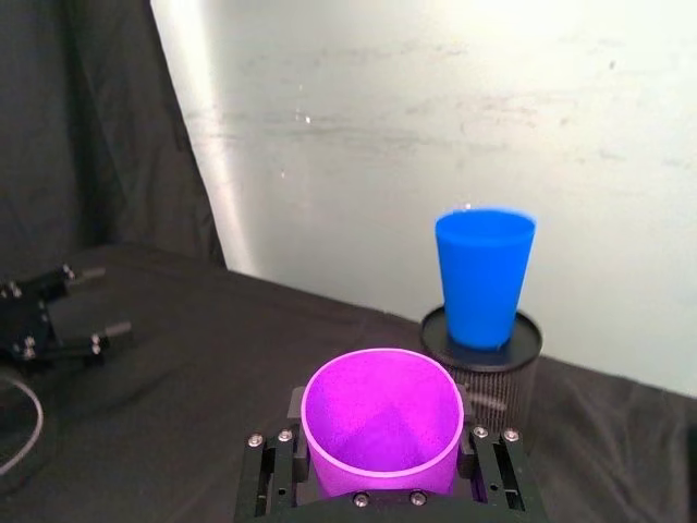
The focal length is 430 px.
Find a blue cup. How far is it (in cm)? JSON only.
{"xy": [485, 244], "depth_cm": 25.2}
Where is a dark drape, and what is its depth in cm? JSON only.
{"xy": [98, 163], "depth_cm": 81.3}
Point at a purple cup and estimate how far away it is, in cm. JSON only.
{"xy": [381, 411], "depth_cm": 16.3}
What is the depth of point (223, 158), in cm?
101.0
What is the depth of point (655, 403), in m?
0.359
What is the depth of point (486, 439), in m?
0.138
